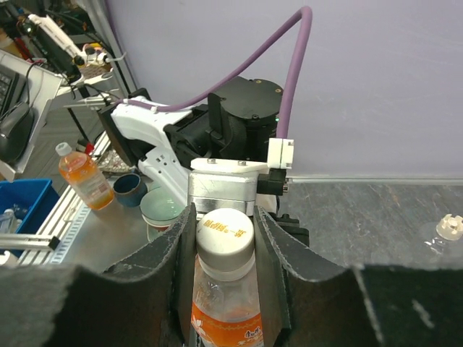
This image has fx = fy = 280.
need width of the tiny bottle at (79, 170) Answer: 3.1 inches
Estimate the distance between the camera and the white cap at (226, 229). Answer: 5.4 inches
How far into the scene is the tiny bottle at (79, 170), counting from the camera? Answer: 27.2 inches
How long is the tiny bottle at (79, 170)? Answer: 7.9 inches
